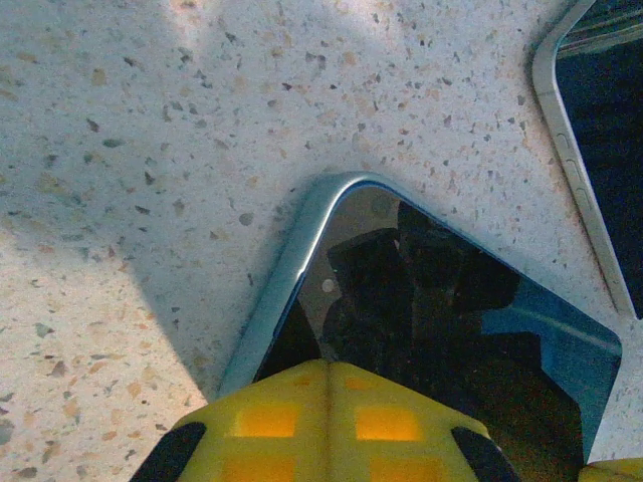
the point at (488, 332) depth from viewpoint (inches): 4.8
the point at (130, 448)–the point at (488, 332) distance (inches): 4.0
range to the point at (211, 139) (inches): 3.4
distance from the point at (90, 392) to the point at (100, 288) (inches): 0.9
